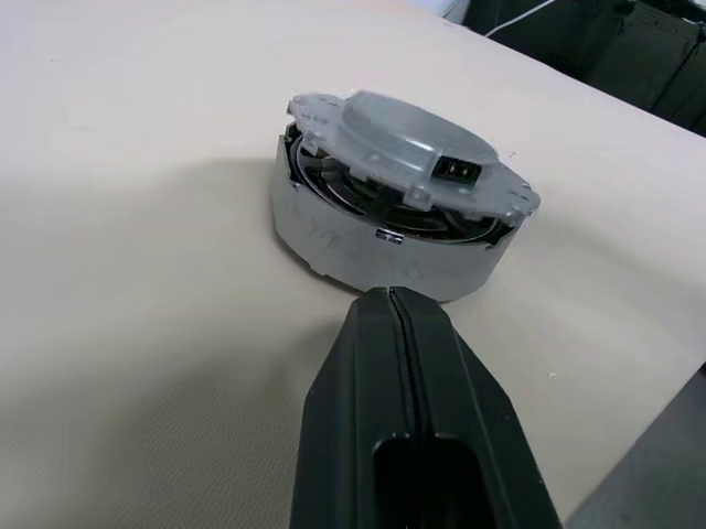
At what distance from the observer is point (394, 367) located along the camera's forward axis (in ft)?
0.212

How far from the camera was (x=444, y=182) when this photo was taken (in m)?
0.120

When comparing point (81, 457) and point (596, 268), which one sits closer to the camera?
point (81, 457)

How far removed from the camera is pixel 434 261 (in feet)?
0.397

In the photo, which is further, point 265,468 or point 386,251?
point 386,251

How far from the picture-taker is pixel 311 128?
0.410 feet

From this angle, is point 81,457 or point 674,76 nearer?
point 81,457

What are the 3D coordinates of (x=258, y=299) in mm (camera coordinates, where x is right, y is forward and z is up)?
(-27, 126, -9)

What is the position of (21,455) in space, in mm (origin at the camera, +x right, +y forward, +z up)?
(-65, 83, -37)

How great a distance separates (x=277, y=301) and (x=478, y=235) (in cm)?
6.2

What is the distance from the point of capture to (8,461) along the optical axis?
8.2 cm

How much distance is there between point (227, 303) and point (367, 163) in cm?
5.6

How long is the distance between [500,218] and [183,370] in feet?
0.312

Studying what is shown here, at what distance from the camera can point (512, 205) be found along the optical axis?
126mm

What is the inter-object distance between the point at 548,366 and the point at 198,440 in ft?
0.348

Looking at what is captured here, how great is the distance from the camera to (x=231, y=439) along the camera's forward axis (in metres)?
0.094

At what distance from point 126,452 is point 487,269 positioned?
0.359ft

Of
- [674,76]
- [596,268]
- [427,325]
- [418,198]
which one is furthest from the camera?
[674,76]

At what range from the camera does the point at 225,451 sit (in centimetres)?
9.2

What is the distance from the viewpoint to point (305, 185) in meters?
0.122

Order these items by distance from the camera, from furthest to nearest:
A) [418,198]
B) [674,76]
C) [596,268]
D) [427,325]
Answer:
1. [674,76]
2. [596,268]
3. [418,198]
4. [427,325]

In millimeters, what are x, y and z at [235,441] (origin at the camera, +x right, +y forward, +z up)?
(-26, 94, -39)
